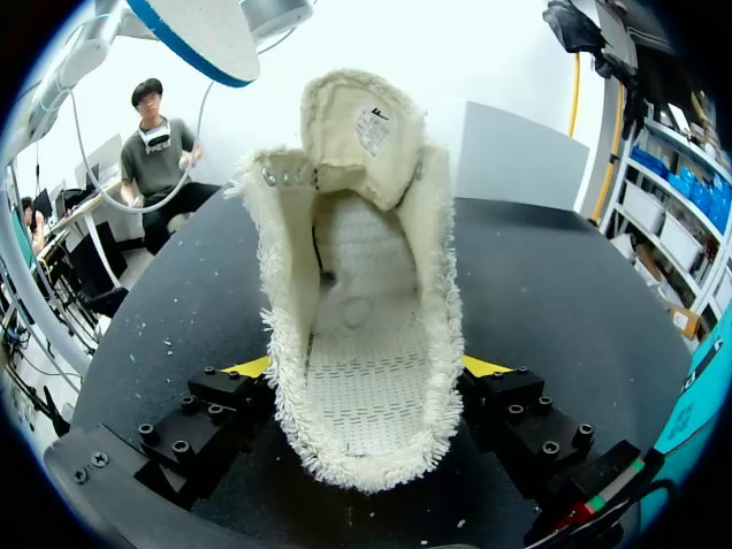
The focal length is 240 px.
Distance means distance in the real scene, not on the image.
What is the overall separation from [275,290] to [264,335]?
0.068m

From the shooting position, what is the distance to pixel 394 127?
115mm

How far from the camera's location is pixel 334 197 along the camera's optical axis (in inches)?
6.58

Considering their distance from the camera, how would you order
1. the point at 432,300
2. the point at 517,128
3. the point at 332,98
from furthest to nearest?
the point at 517,128 → the point at 332,98 → the point at 432,300

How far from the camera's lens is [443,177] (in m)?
0.092

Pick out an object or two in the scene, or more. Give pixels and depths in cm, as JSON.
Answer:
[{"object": "shoe", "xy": [365, 298], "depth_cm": 14.9}]

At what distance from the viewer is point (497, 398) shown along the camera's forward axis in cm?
6.1

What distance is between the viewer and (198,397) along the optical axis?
61 millimetres

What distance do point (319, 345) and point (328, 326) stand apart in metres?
0.014

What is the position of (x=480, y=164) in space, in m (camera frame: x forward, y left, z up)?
(0.287, -0.159, 0.153)

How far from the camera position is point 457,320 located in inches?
3.20

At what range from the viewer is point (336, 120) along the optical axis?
0.131m

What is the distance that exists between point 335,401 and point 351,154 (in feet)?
0.479

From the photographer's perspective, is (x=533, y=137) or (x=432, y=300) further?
(x=533, y=137)

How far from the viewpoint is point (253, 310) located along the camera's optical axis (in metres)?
0.152

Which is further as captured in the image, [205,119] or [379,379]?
[205,119]

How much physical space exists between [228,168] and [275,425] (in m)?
1.729

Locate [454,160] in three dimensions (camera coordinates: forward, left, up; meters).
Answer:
(0.299, -0.123, 0.159)
